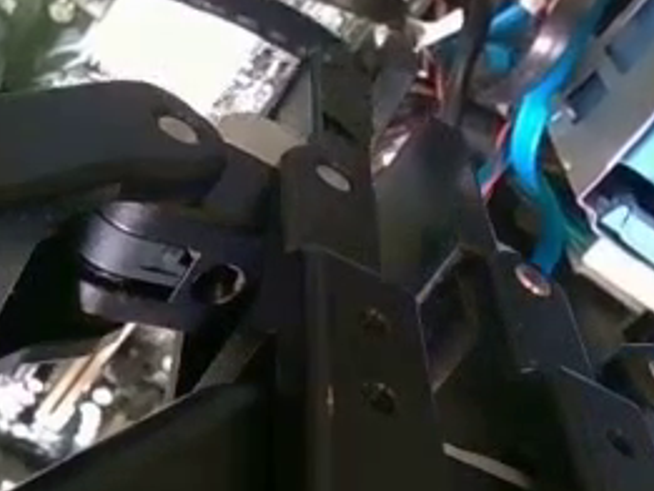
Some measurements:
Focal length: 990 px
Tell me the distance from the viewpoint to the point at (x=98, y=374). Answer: 38 centimetres
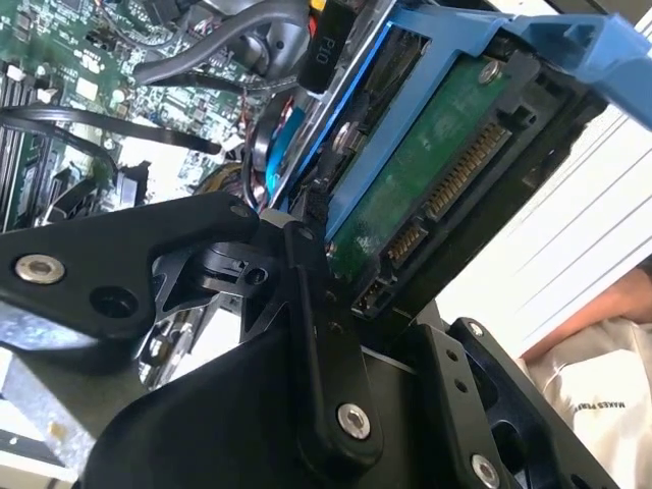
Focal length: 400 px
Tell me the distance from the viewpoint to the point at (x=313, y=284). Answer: 9 centimetres
